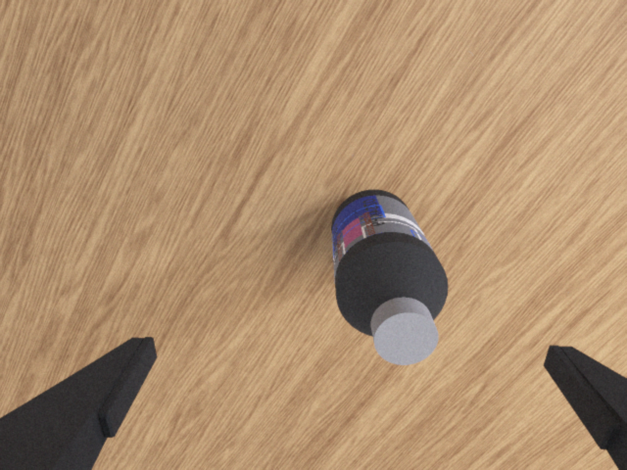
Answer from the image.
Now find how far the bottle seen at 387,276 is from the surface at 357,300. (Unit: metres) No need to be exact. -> 0.02 m.
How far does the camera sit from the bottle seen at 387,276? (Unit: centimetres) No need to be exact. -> 21 cm.
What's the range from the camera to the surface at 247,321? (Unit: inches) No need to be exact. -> 14 in.
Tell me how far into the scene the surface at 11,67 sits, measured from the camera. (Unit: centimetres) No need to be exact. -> 28 cm.
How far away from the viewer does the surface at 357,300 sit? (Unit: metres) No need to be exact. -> 0.22 m.
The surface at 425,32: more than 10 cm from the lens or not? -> Yes.
